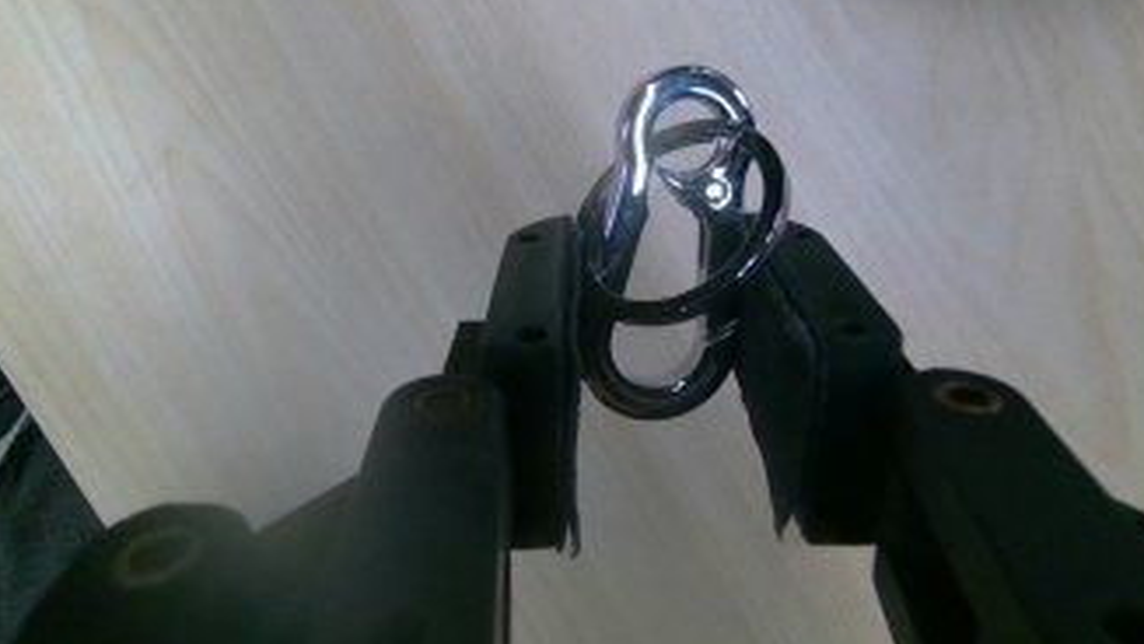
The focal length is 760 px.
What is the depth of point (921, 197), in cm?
18.5
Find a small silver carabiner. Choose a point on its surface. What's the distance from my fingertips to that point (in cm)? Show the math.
Where the fingertips would meet: at (649, 292), depth ≈ 11.2 cm
Small silver carabiner: at (736, 239), depth ≈ 10.6 cm
Forward = object depth − fingertip depth = 10.6 − 11.2 = -0.6 cm
Right of the fingertips ≈ 1.2 cm
Down from the fingertips ≈ -0.8 cm
Distance = √(forward² + right² + down²) = √((-0.6)² + 1.2² + (-0.8)²) = 1.6 cm
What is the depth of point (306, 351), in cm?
19.4
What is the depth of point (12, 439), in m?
0.281
